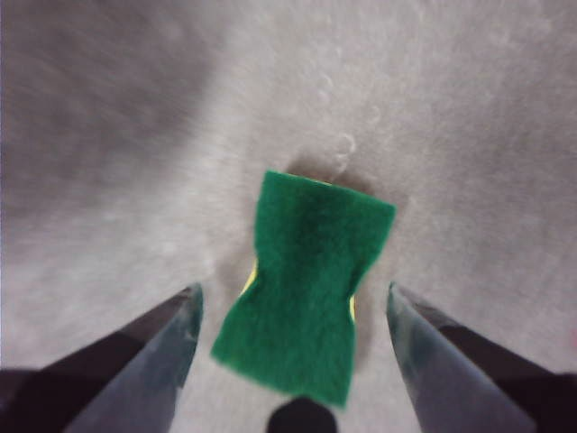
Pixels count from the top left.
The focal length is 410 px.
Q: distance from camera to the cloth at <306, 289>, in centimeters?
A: about 20 cm
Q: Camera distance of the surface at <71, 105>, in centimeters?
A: about 25 cm
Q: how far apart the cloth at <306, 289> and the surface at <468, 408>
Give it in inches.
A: about 5 in
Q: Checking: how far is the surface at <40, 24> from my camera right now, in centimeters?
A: about 26 cm
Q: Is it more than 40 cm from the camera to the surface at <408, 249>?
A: no
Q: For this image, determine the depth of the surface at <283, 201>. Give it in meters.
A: about 0.21 m
